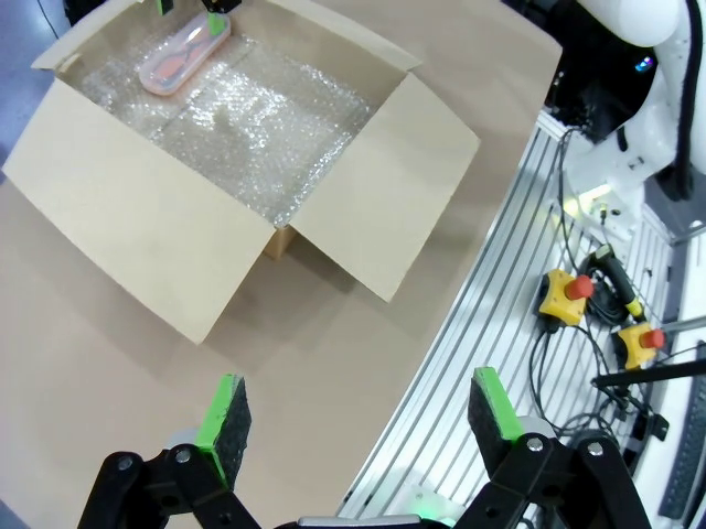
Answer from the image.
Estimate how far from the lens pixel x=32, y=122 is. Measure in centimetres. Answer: 33.7 centimetres
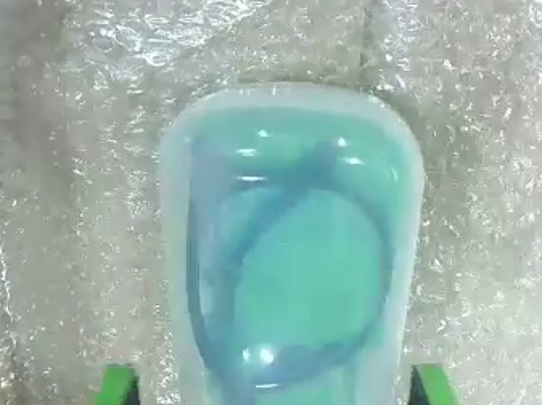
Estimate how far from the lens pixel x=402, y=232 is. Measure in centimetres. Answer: 14.3 centimetres
